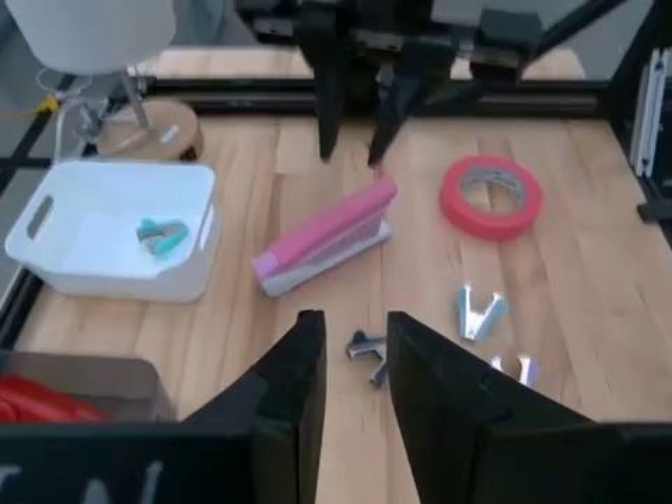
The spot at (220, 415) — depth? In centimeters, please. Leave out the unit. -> 6.0
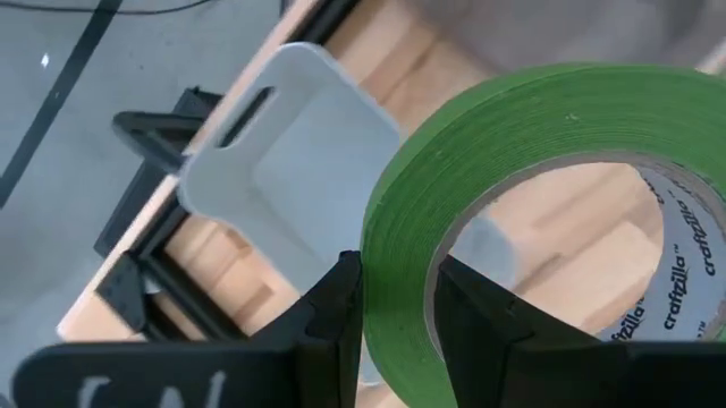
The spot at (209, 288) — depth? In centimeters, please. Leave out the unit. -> 35.4
